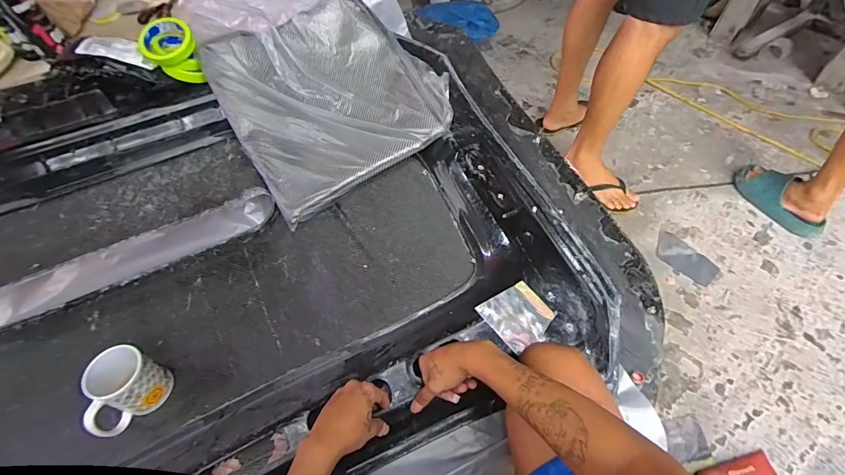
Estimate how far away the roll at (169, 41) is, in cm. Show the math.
Edges: (137, 41), (195, 41)
True span ≈ 11.5 cm
Span in pixels = 195 - 137 = 58 px
Focal length ≈ 400 px
Distance from the camera = focal length × true span / span in pixels = 400 × 11.5 / 58 = 79.3 cm
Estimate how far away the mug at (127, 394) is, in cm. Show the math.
Edges: (80, 385), (174, 385)
True span ≈ 14.4 cm
Span in pixels = 174 - 80 = 94 px
Distance from the camera = focal length × true span / span in pixels = 400 × 14.4 / 94 = 61.3 cm
